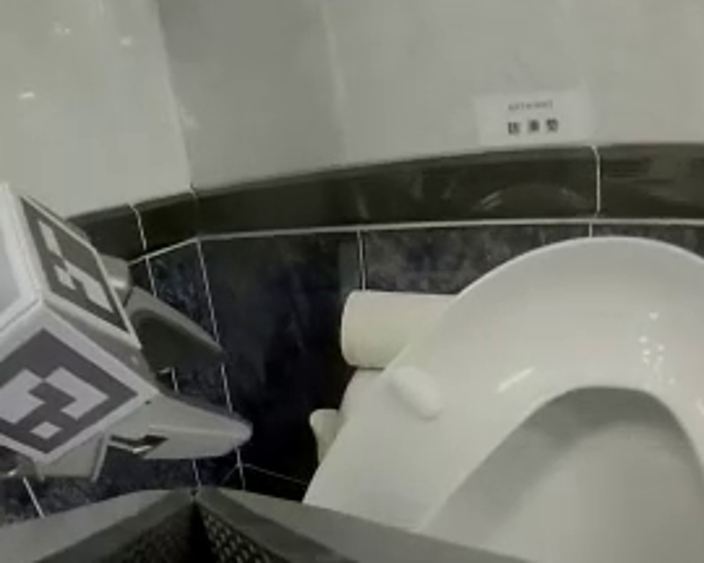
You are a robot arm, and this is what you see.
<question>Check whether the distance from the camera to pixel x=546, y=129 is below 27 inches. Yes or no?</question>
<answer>Yes.</answer>
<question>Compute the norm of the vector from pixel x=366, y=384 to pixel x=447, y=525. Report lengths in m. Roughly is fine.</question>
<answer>About 0.20 meters.</answer>
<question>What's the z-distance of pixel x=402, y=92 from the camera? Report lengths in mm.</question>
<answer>About 392 millimeters.</answer>
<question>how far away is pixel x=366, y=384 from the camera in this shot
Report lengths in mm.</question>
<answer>About 409 millimeters.</answer>
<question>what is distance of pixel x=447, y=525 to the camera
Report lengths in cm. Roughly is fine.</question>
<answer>About 22 centimeters.</answer>
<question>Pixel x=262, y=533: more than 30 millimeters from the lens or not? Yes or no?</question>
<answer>Yes.</answer>
